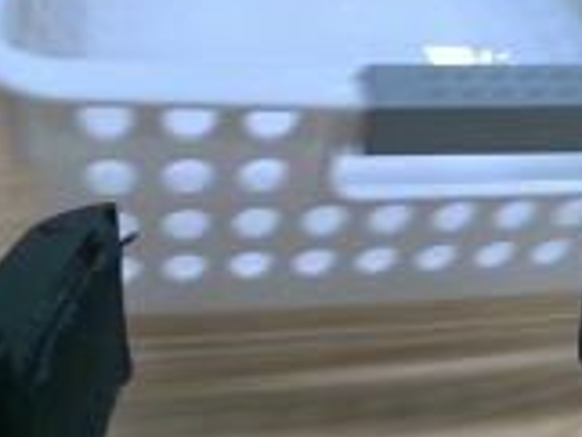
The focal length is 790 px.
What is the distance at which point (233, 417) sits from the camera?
0.601 feet

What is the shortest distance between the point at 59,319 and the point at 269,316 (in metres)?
0.13

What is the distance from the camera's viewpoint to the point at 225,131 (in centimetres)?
14.1

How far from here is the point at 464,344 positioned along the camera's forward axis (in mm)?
205

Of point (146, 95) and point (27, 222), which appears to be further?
point (27, 222)

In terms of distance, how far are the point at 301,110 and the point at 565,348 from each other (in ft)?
0.38

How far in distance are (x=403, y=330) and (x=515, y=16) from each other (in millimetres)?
169

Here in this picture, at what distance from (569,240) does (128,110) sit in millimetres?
107

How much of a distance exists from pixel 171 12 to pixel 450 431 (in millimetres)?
181

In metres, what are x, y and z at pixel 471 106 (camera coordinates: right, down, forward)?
(0.029, -0.018, 0.128)

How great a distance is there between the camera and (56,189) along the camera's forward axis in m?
0.15

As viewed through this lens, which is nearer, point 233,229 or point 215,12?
point 233,229

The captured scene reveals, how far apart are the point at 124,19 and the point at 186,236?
5.71 inches

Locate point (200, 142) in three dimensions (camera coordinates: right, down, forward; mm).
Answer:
(-17, -14, 143)

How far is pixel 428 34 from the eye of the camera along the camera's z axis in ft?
0.98

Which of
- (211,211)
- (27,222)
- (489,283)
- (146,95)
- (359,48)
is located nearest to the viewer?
(146,95)

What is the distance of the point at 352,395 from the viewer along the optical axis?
19.0 centimetres

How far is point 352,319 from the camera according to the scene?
20.6 centimetres

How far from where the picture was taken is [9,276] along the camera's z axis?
0.08m

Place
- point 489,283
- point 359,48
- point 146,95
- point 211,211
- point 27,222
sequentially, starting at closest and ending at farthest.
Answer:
point 146,95 → point 211,211 → point 489,283 → point 27,222 → point 359,48

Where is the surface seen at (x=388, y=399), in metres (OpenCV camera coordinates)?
(0.023, 0.044, 0.191)

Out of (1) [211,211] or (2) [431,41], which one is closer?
(1) [211,211]

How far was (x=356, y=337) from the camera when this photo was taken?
0.20m
